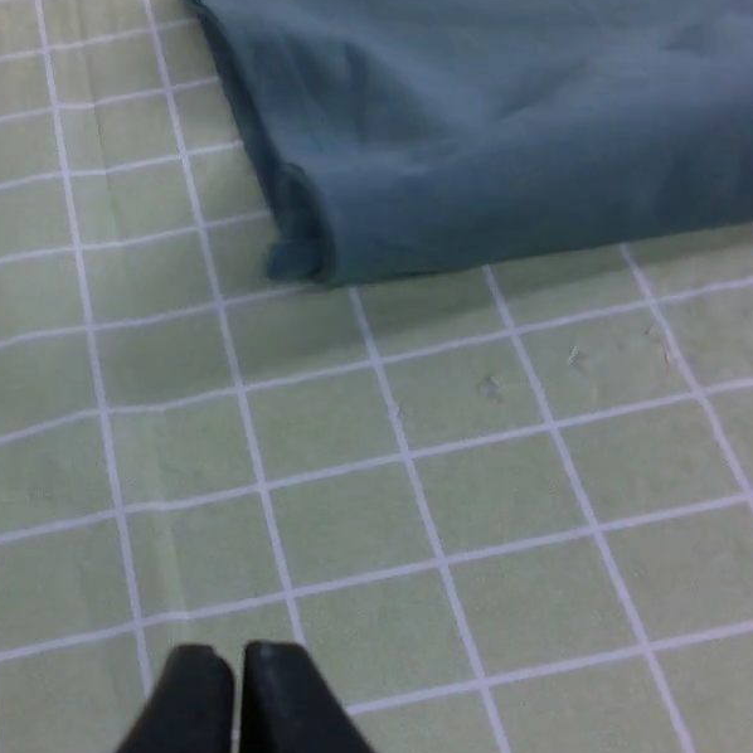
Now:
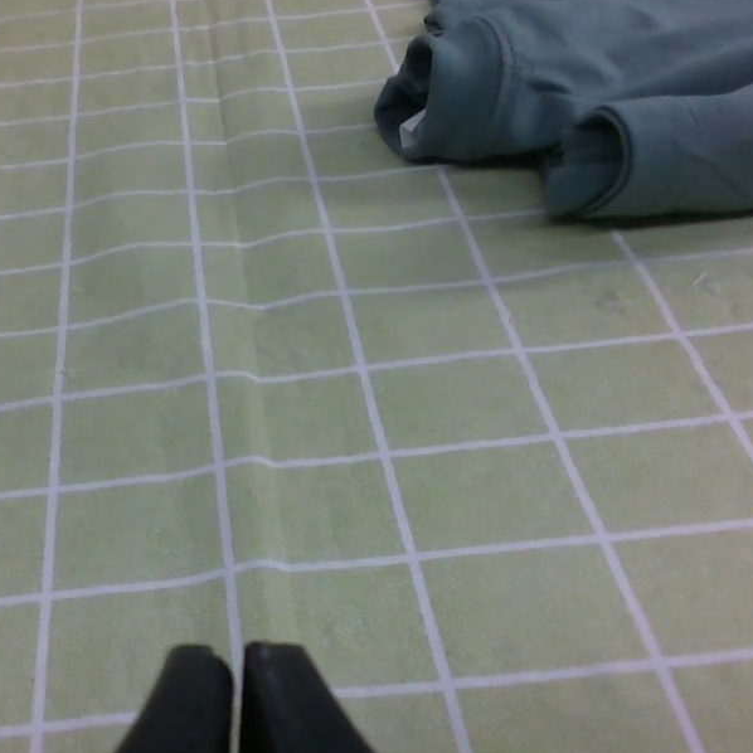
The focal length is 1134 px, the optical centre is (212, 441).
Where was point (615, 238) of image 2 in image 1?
[495, 299]
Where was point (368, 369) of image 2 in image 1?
[268, 487]
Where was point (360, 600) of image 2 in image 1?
out of view
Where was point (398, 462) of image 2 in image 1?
[301, 603]
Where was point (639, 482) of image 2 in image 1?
[514, 616]
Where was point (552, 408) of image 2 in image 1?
[437, 527]
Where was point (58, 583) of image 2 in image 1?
out of view
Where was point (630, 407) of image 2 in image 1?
[507, 523]
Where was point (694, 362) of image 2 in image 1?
[564, 460]
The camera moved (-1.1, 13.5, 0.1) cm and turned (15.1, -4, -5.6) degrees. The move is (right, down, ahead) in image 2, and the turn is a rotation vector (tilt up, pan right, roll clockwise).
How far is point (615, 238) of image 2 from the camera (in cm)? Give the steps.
In image 1: (495, 299)
Lens distortion: small
Without the rotation = (495, 299) rotated by (-15.1, 4, 5.6) degrees = (581, 633)
Parallax in y = 633 - 238 = 395 px
Pixels from centre = 633 - 441 = 192 px
Depth = (focal length * move down - pixels from centre * move ahead) / parallax = (1134 * 13.5 - 192 * 0.1) / 395 = (15309 - 19.2) / 395 = 15289.8 / 395 = 38.7 cm
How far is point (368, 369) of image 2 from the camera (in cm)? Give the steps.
In image 1: (268, 487)
Lens distortion: small
Without the rotation = (268, 487) rotated by (-15.1, 4, 5.6) degrees = (332, 807)
Parallax in y = 807 - 369 = 438 px
Pixels from centre = 807 - 441 = 366 px
Depth = (focal length * move down - pixels from centre * move ahead) / parallax = (1134 * 13.5 - 366 * 0.1) / 438 = (15309 - 36.6) / 438 = 15272.4 / 438 = 34.9 cm
